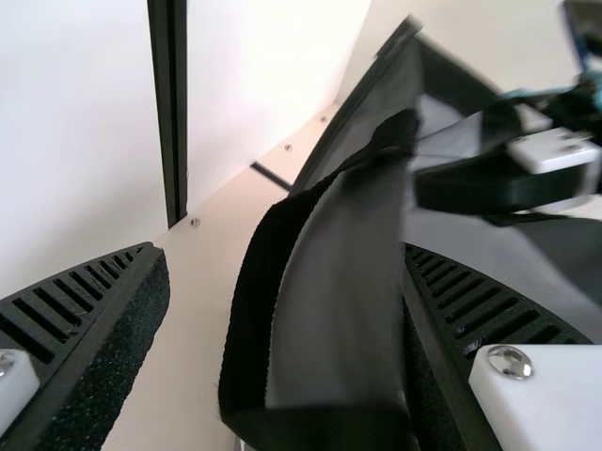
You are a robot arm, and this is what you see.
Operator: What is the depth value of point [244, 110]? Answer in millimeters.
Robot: 528 mm
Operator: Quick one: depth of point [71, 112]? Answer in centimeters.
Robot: 29.3 cm
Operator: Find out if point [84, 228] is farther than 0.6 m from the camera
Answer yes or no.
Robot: no
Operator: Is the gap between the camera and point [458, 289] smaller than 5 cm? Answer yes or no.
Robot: no
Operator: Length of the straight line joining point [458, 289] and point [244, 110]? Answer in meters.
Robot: 0.485 m
